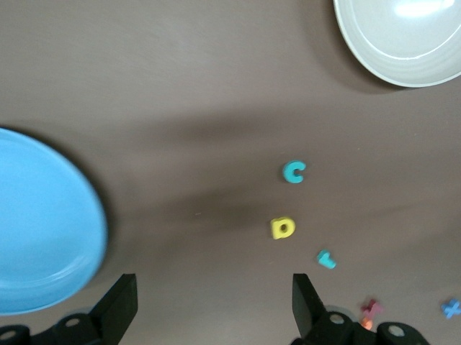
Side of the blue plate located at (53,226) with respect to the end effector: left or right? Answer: Left.
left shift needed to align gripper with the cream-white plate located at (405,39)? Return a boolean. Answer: False
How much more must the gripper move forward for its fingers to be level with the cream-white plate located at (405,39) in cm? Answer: About 14.2 cm.
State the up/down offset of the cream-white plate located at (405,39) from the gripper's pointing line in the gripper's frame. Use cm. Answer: Up: 19.2 cm.
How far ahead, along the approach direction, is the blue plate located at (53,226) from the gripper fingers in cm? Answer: About 12.3 cm.
